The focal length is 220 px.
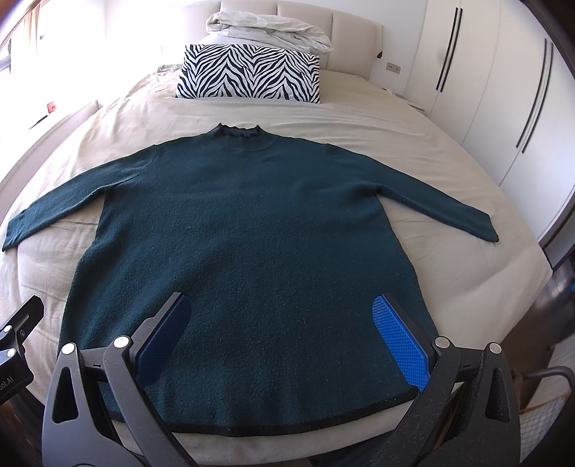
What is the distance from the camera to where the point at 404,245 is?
0.313 m

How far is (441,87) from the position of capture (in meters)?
1.220

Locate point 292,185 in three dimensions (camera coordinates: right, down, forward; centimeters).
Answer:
(2.0, -7.9, 36.3)

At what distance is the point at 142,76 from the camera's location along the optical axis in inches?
40.94

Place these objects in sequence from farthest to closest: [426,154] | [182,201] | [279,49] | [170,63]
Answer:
[170,63] > [279,49] > [426,154] > [182,201]

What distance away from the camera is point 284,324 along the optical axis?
215mm

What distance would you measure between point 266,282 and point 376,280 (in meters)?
0.137

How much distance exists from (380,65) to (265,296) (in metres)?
2.308

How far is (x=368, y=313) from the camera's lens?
23.0cm

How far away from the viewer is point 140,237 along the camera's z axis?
0.261 m

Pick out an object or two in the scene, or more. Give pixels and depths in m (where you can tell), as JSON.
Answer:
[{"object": "rumpled white duvet", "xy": [266, 30]}, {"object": "zebra-striped pillow", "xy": [251, 77], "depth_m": 0.699}]

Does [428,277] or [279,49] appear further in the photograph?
[279,49]

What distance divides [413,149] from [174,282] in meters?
0.713

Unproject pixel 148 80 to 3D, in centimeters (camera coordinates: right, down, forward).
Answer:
(-82.4, -95.4, 95.7)

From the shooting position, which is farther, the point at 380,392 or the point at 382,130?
the point at 382,130

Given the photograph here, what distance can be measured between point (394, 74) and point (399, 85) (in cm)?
12.6

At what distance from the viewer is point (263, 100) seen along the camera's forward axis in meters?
0.699

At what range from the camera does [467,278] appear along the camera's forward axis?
0.926 feet
